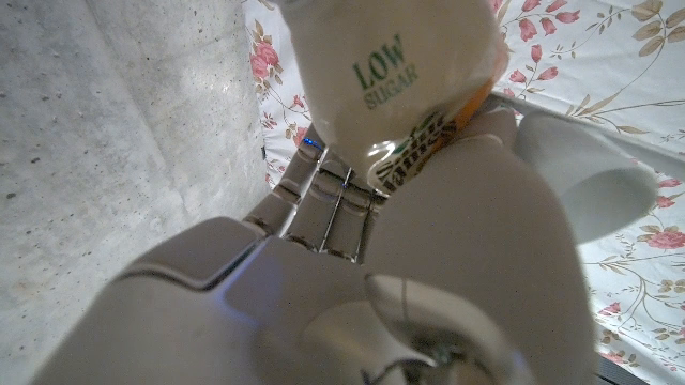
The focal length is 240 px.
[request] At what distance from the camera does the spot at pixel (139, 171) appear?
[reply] Roughly 542 millimetres.
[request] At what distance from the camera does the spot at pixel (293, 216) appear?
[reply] Roughly 114 millimetres.
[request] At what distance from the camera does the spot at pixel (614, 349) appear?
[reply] Roughly 698 millimetres.
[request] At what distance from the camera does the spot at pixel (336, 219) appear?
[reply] Roughly 118 millimetres.
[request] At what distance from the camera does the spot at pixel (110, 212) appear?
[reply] Roughly 514 millimetres.
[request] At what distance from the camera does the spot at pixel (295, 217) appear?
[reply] Roughly 112 millimetres.
